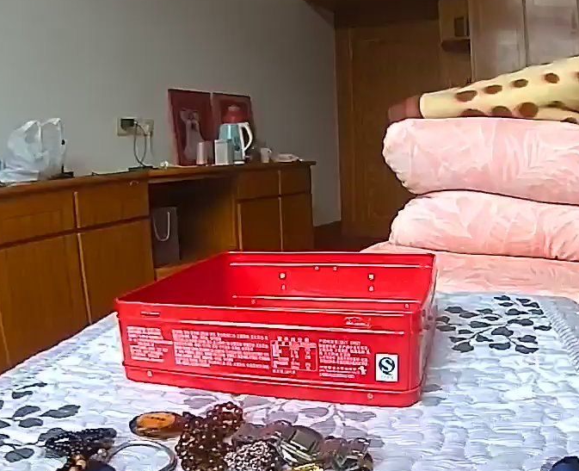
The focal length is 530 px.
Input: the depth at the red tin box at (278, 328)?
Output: 36.6 centimeters
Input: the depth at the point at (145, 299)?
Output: 45.8 centimeters
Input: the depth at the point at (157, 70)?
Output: 277.9 centimeters
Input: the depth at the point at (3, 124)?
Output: 198.8 centimeters
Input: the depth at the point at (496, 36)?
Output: 329.0 centimeters
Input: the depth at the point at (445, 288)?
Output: 96.5 centimeters
